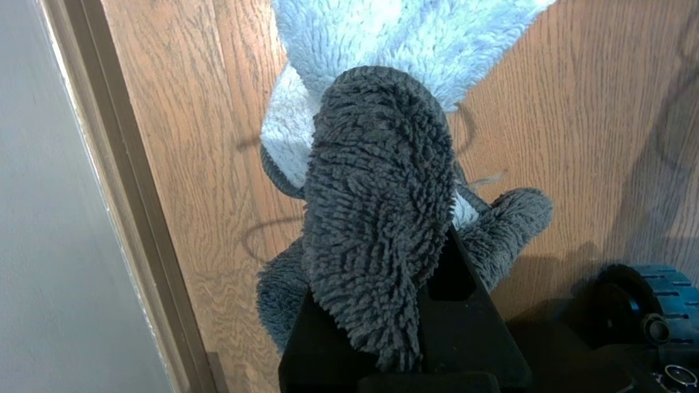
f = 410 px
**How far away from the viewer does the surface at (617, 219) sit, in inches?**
about 20.3 inches

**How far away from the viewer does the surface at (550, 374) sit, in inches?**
about 16.2 inches

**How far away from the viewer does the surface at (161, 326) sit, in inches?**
about 20.4 inches

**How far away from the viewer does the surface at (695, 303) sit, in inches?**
about 16.9 inches

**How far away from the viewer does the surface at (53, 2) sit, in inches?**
about 14.4 inches

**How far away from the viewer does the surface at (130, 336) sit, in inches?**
about 18.5 inches

